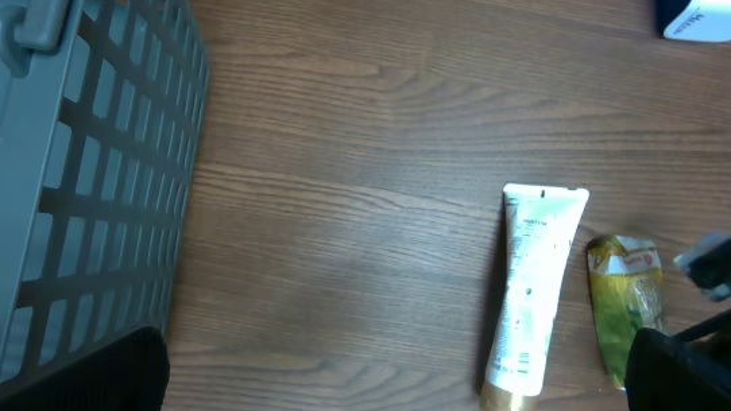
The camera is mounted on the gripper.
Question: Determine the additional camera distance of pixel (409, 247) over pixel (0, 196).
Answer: 26 cm

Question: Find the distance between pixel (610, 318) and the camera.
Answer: 38 cm

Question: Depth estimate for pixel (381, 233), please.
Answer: 42 cm

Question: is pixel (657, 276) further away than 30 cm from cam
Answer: yep

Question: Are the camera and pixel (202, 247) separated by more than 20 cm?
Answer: yep

